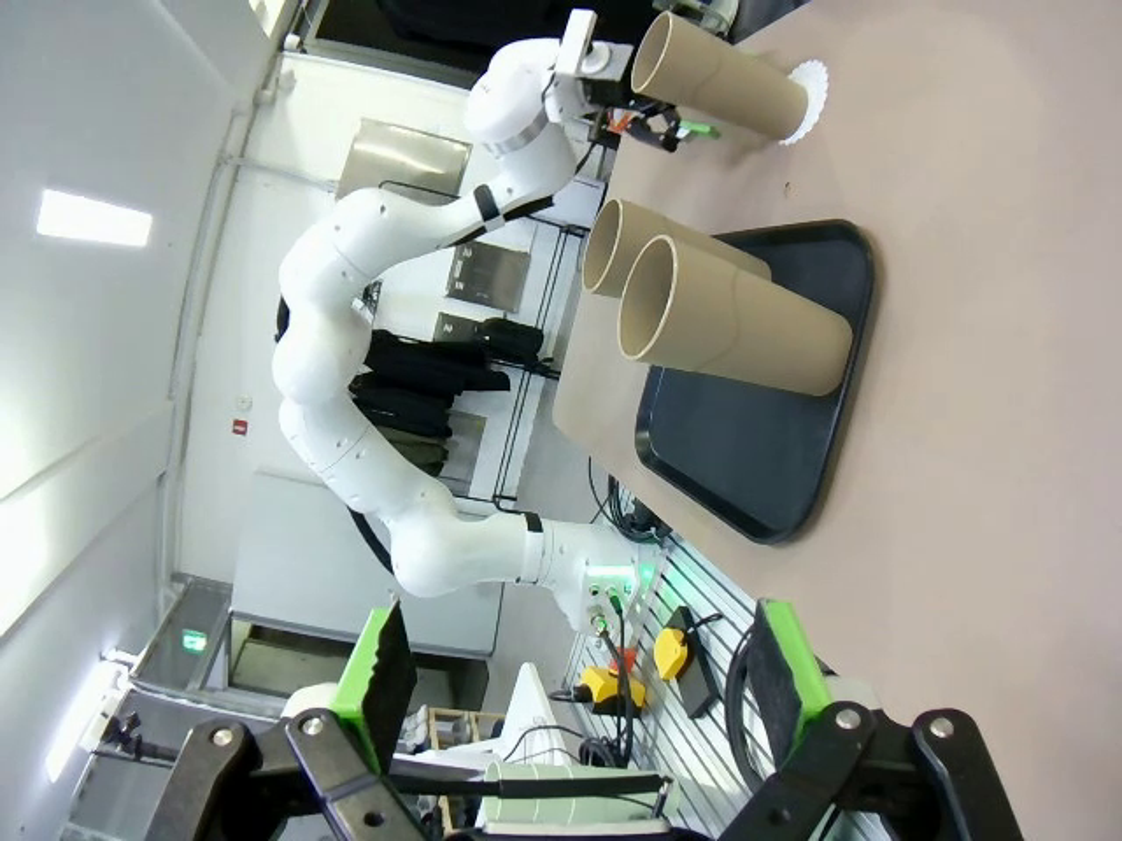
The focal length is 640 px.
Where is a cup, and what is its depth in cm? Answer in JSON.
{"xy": [698, 314], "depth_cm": 38.3}
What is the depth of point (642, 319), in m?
0.45
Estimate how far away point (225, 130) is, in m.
3.50
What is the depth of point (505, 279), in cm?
422.3
